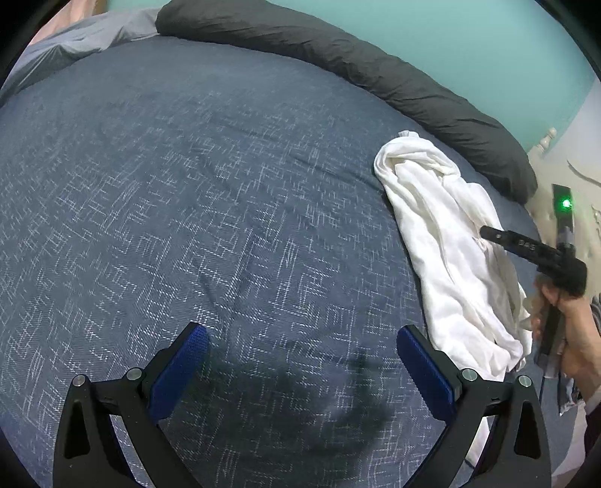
**Question:** How far are pixel [282, 110] and pixel [342, 89] from each other? (Unit: inches)
**Answer:** 13.4 inches

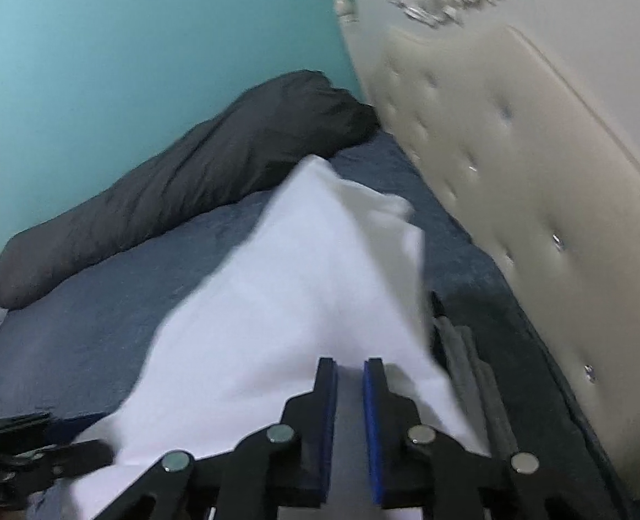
**Question:** How far are pixel [289, 89] and pixel [443, 455] from each other? (Unit: inches)
**Answer:** 38.1 inches

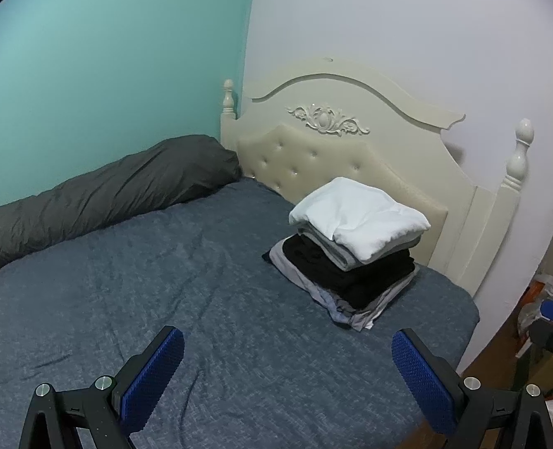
**Question:** How far are pixel [206, 202] and pixel [436, 245] from each other? (Unit: inches)
**Answer:** 37.2 inches

